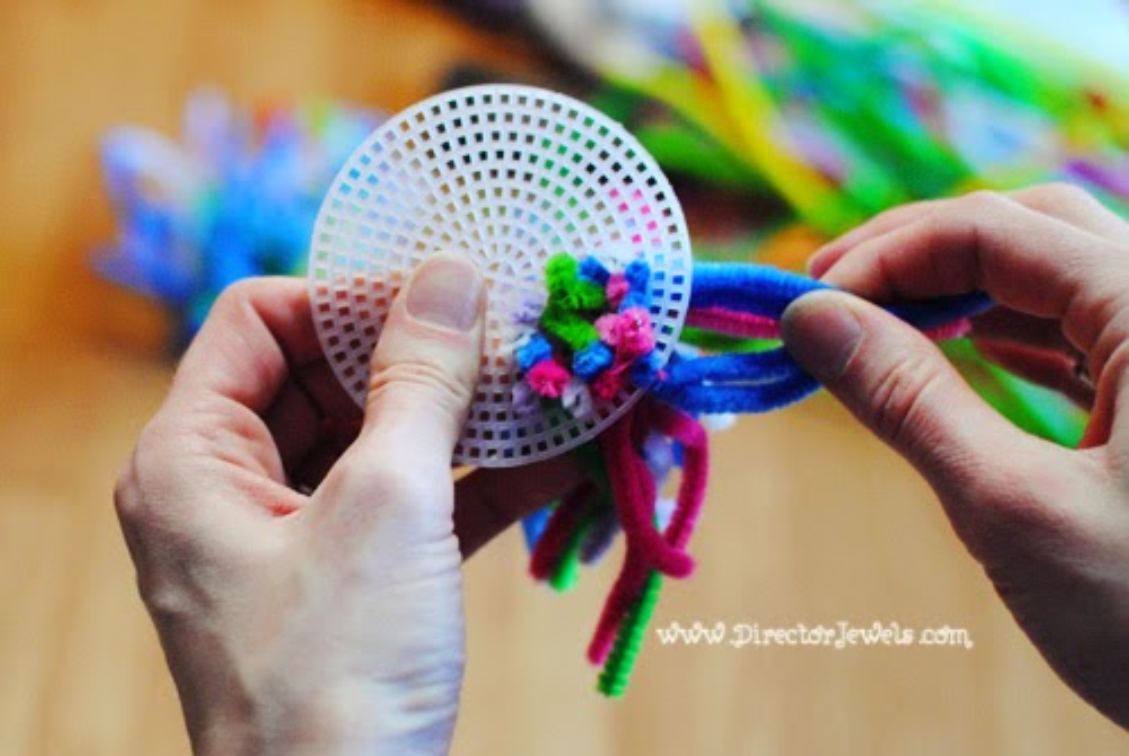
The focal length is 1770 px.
From where the picture was taken, the white plastic canvas circle is about fourteen inches away.
Comparing how far the spot at pixel <382, 235> and the spot at pixel <845, 472> are from the camera, the nearer is the spot at pixel <382, 235>.
Along the camera's viewing axis, the spot at pixel <581, 312> is fourteen inches out.
Relative to the camera, the spot at pixel <683, 283> sits at a depth of fourteen inches.
